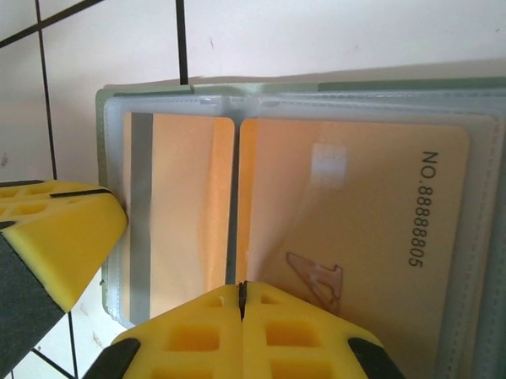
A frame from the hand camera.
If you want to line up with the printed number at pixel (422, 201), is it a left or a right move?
right
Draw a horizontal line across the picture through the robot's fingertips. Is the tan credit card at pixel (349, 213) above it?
yes
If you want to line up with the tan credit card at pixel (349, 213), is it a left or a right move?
right
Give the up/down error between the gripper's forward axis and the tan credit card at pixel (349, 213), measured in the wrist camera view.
up by 32 millimetres
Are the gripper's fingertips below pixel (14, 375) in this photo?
no
